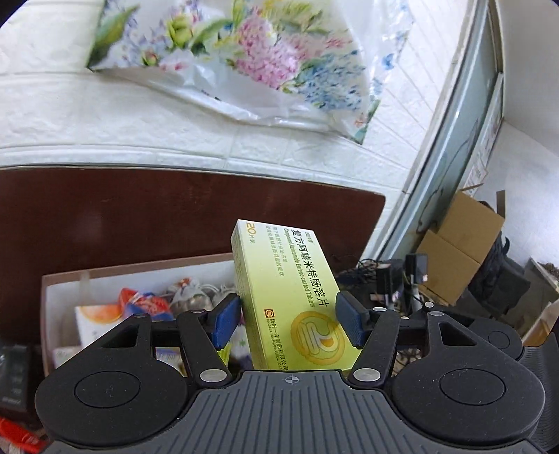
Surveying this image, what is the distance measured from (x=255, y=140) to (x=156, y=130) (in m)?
0.143

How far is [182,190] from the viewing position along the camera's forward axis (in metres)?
0.291

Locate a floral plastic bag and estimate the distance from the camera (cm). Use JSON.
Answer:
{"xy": [245, 59], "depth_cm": 23.6}

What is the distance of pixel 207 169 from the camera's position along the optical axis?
309 mm

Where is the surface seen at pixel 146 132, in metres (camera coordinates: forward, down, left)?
(0.240, -0.116, 0.158)

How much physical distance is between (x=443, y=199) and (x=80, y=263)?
1547 mm

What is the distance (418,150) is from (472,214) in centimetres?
63.8

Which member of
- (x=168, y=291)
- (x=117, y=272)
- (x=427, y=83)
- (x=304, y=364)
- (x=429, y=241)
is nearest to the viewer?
(x=304, y=364)

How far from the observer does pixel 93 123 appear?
0.191 m

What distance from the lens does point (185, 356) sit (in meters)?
0.068

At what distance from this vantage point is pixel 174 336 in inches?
3.37

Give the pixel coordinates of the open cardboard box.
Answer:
(63, 279)

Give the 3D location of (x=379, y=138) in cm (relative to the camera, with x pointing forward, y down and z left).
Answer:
(56.2, -23.6, -21.2)

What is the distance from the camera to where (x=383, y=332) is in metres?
0.082

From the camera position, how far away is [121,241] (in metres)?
0.264

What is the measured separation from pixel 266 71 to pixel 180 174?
0.154 meters

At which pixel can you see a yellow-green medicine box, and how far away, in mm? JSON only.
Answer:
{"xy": [293, 299], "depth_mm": 133}

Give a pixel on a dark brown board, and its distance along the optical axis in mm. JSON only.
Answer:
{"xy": [140, 215], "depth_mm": 267}

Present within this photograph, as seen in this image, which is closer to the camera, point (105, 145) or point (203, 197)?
point (105, 145)

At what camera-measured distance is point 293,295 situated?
134mm
